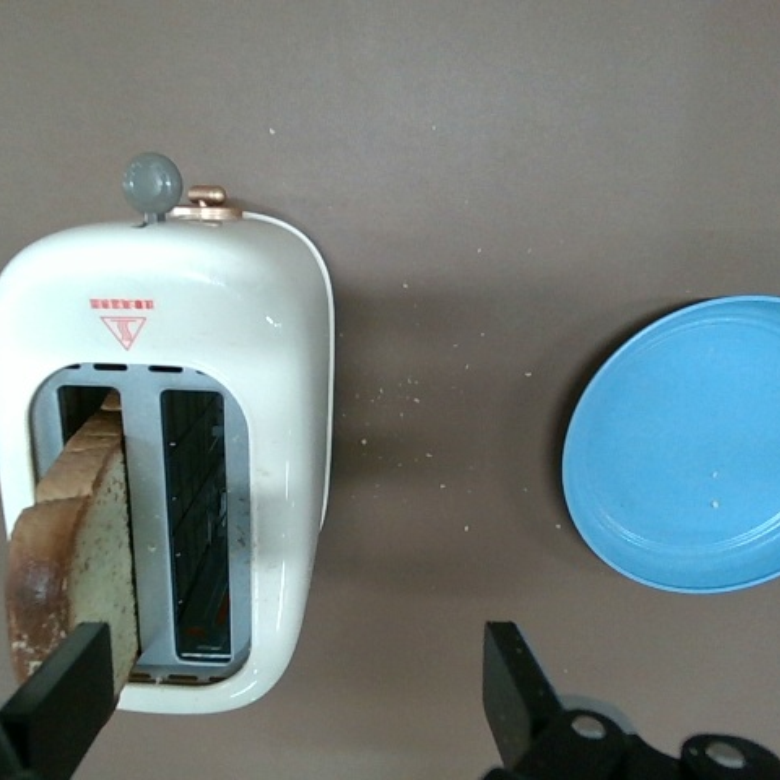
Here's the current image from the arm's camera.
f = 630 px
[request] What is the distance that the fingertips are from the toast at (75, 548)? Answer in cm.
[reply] approx. 9 centimeters
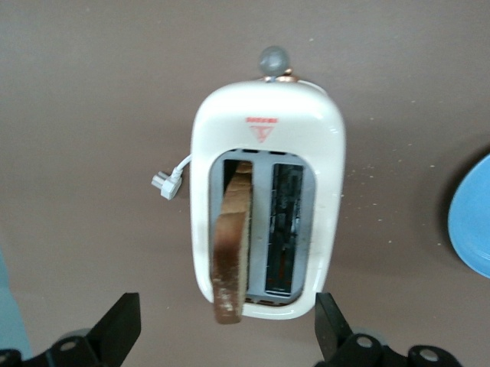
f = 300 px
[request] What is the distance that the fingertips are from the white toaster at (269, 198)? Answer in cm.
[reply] approx. 11 centimeters
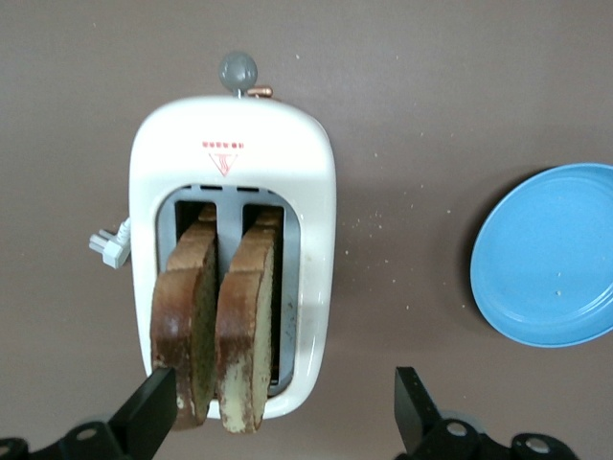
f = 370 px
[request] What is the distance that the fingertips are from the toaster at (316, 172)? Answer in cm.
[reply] approx. 11 centimeters
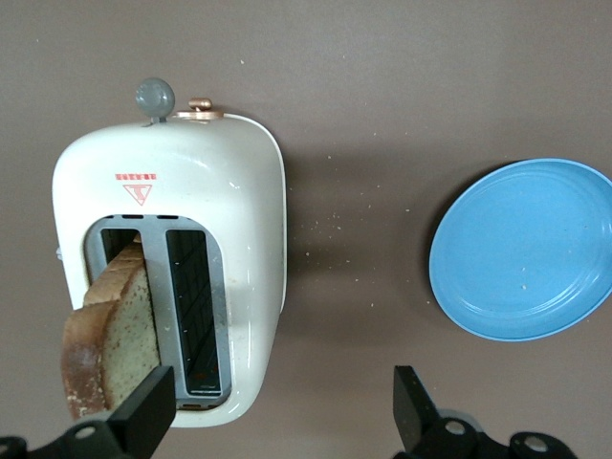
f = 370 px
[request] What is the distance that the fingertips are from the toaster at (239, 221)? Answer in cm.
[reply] approx. 10 centimeters
